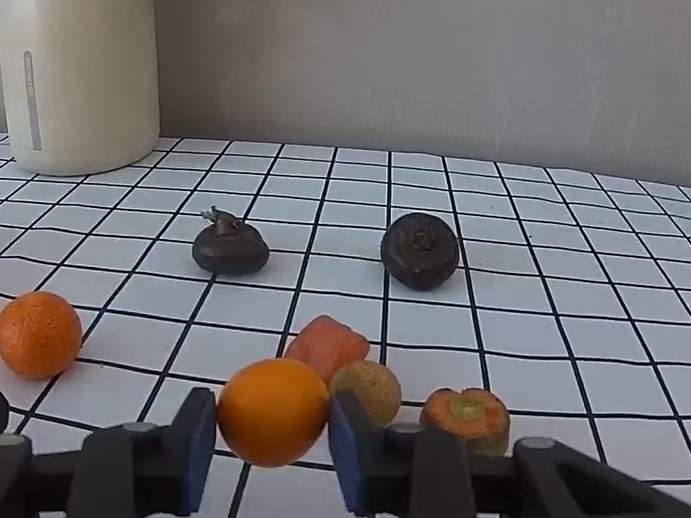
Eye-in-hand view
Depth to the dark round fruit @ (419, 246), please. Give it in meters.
0.317 m
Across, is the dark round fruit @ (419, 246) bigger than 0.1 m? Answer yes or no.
no
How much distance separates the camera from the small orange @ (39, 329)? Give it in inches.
9.5 in
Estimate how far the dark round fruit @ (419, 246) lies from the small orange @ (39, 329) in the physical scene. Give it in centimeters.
19.7 cm
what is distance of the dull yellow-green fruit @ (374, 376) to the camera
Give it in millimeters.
222 mm
